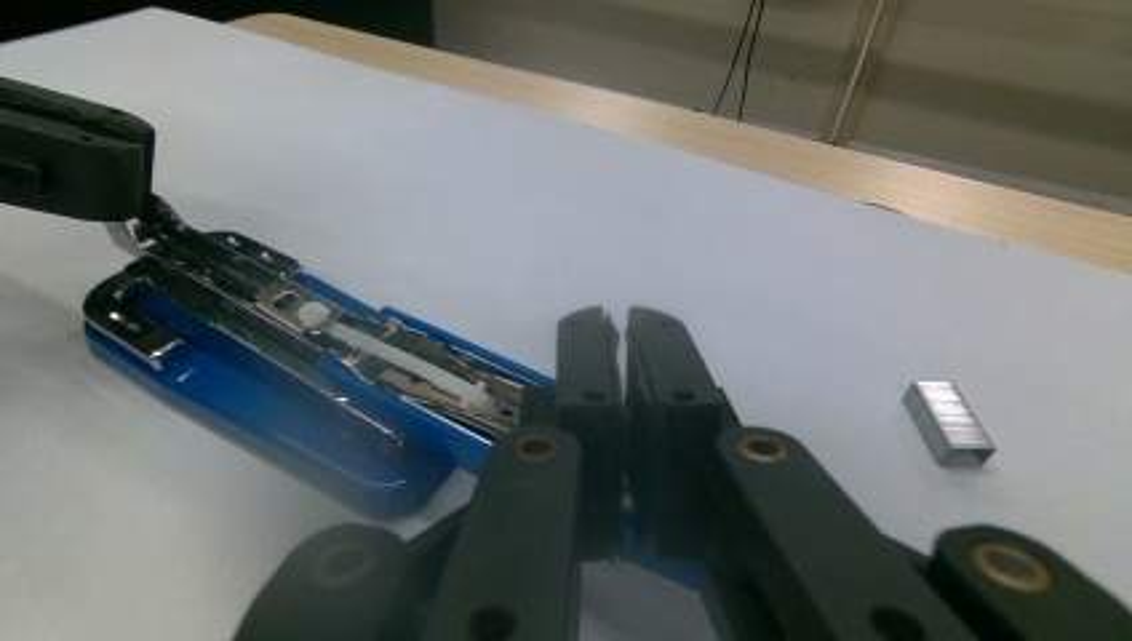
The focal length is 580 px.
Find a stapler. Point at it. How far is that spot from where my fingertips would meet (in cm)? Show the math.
Where the fingertips would meet: pixel (611, 353), depth ~ 11.2 cm
Stapler: pixel (372, 401), depth ~ 13.7 cm
Ahead = object depth - fingertip depth = 13.7 - 11.2 = 2.5 cm
Right of the fingertips ~ -5.4 cm
Down from the fingertips ~ 1.3 cm
Distance = sqrt(ahead**2 + right**2 + down**2) = sqrt(2.5**2 + (-5.4)**2 + 1.3**2) = 6.1 cm
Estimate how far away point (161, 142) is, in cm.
29.0
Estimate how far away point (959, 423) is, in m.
0.16
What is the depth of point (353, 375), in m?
0.14
